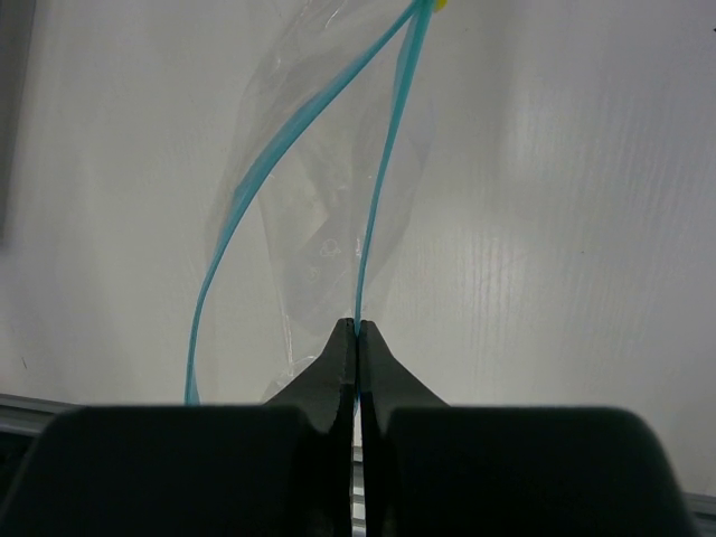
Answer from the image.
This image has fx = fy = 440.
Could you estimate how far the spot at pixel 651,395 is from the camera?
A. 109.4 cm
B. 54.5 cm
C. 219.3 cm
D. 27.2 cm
D.
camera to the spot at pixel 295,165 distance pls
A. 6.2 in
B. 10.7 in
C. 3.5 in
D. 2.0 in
B.
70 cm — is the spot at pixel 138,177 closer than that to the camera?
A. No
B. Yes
B.
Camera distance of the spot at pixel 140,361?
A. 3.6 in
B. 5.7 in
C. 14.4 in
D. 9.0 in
C.
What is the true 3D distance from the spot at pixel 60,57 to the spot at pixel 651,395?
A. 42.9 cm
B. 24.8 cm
A.
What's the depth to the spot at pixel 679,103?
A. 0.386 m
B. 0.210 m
B.
